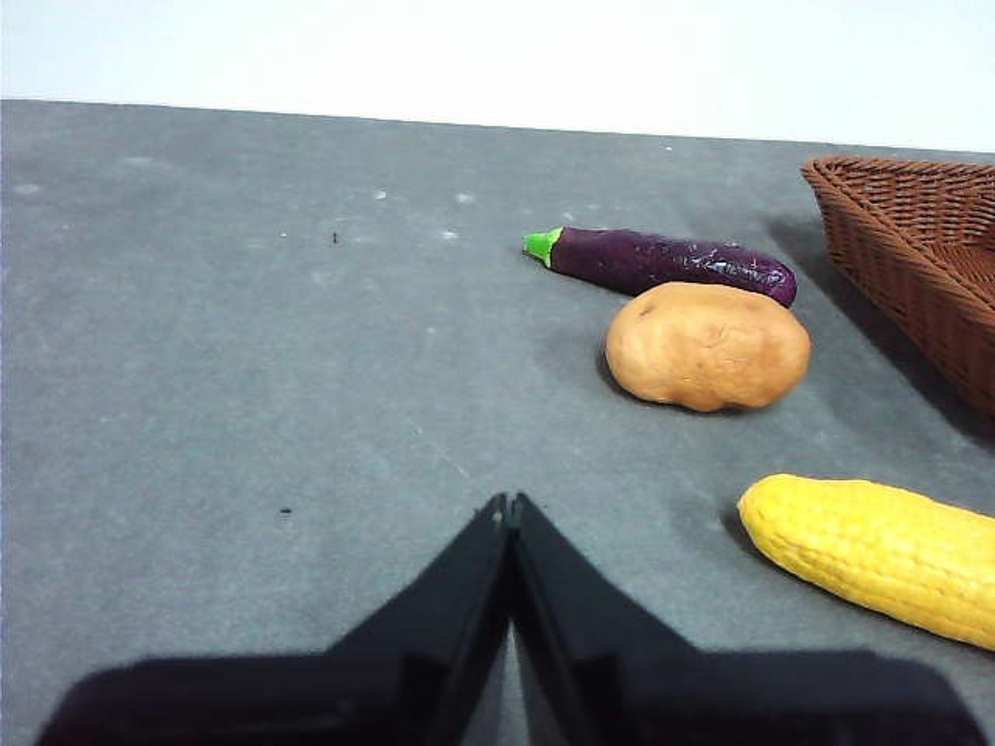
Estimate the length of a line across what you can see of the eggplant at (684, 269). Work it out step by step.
Real span ≈ 17.2 cm
Edges: (522, 248), (797, 284)
Apparent span = sqrt((797 - 522)^2 + (284 - 248)^2) = 277 px
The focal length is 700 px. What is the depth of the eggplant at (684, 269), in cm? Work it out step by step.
Depth = focal length * real span / apparent span = 700 * 17.2 / 277 = 43.5 cm
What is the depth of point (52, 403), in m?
0.31
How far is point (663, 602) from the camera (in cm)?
25.1
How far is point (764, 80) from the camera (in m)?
0.73
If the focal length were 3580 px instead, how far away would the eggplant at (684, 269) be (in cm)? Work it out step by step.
Depth = focal length * real span / apparent span = 3580 * 17.2 / 277 = 222.3 cm
